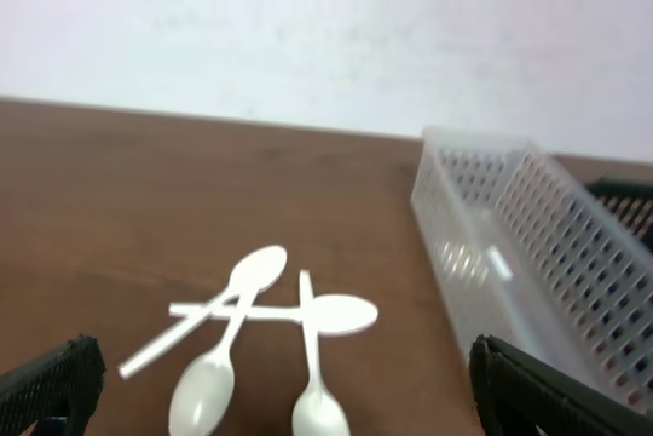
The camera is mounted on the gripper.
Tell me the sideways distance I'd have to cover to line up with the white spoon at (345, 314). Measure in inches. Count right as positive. +2.1
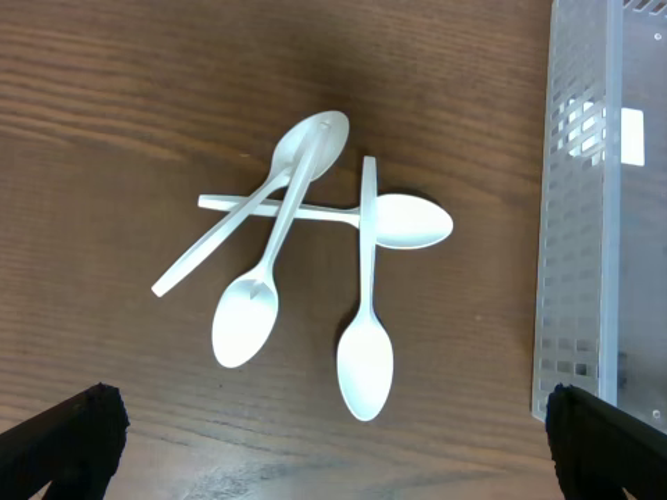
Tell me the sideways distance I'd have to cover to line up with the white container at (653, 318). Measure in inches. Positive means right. +9.1
